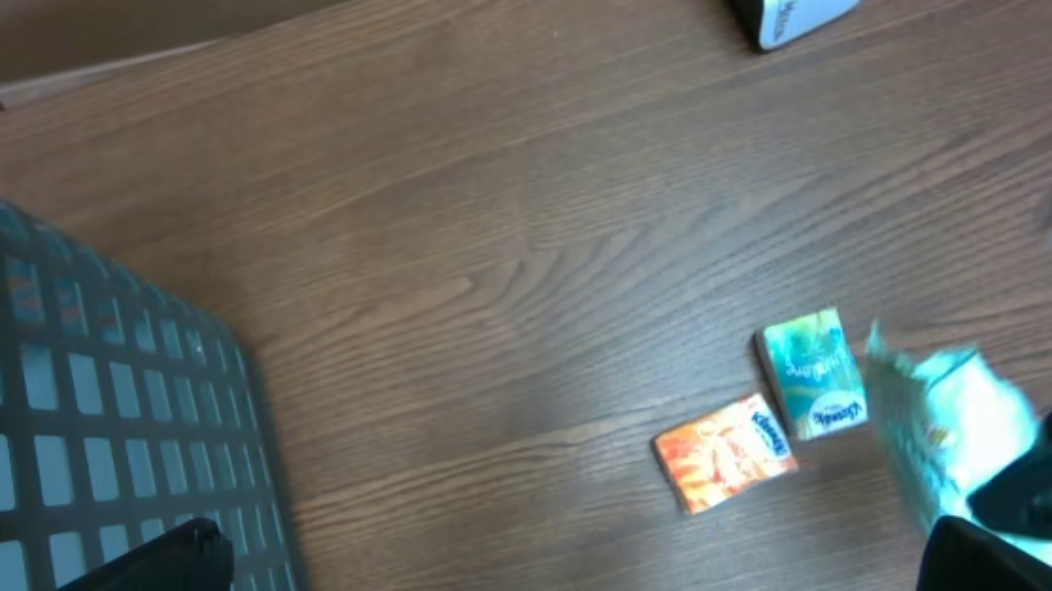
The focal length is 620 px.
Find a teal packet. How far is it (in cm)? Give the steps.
Pixel: (803, 344)
Edges: (796, 319), (835, 432)
Span in the image = sqrt((835 - 796)^2 + (432 - 319)^2) = 120 px
Physical span ≈ 7.3 cm
Depth = focal length * physical span / span in the image = 620 * 7.3 / 120 = 37.7 cm
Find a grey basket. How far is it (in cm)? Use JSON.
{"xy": [110, 431], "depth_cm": 25.4}
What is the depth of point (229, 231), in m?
0.468
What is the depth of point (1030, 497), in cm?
21.4
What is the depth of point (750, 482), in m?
0.372
